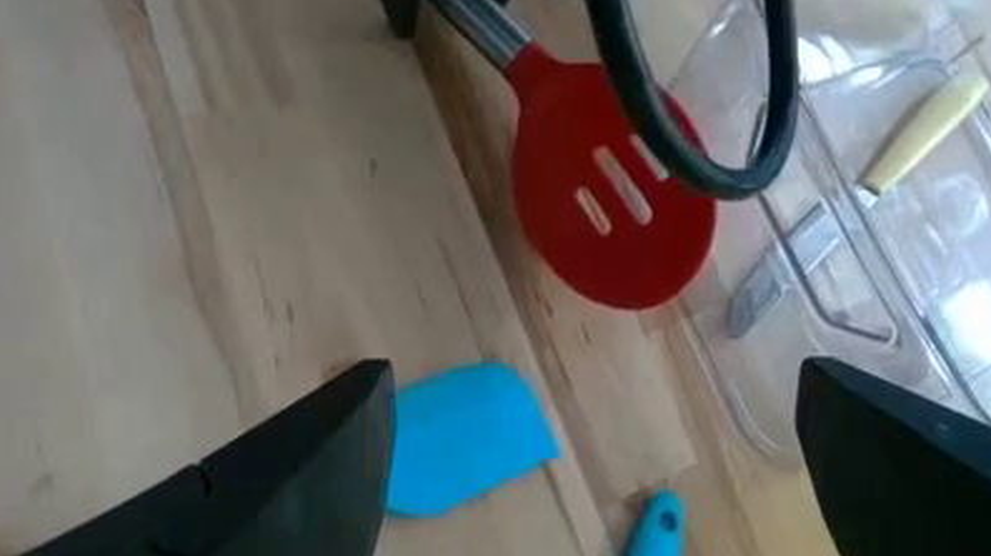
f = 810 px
For the TCP to aim directly at the teal spatula seen at (469, 437), the required in-plane correction is 3.2 centimeters to the left and 9.1 centimeters down.
The teal spatula seen at (469, 437) appears at a camera distance of 25.8 centimeters.
